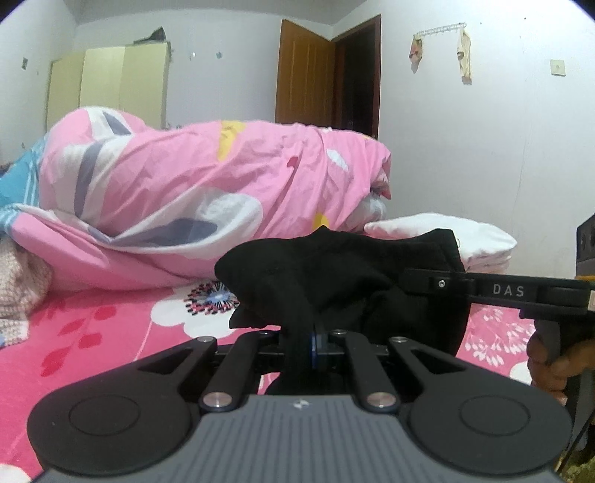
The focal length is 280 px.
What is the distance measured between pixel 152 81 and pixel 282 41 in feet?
3.85

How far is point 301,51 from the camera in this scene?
2.10 meters

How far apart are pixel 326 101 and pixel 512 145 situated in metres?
2.02

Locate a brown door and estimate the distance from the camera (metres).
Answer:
(305, 71), 2.231 metres

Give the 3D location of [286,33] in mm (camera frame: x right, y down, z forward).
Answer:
(-110, -2000, 1919)

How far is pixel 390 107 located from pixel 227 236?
1.95m

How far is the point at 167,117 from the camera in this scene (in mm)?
2183

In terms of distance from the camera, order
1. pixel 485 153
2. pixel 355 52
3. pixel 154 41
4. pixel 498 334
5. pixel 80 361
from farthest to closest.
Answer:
pixel 355 52 > pixel 154 41 > pixel 485 153 > pixel 498 334 > pixel 80 361

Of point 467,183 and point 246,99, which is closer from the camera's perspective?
point 467,183

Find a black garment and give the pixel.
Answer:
[335,268]

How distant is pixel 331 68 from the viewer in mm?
2429

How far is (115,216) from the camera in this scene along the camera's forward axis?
43.6cm

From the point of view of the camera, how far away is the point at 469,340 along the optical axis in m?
0.39

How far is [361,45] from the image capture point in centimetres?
201.2

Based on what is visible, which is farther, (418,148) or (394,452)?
(418,148)

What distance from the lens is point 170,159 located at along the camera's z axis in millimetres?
470

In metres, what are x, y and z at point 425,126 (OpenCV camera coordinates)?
(0.855, -0.865, 1.594)

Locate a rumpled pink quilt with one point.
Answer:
(208, 175)

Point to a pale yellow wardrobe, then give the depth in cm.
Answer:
(112, 86), 149.5 cm

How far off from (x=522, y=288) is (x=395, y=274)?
0.11 metres

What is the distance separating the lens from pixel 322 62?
7.640 ft

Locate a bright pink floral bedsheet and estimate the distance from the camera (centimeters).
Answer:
(112, 327), 39.1 centimeters
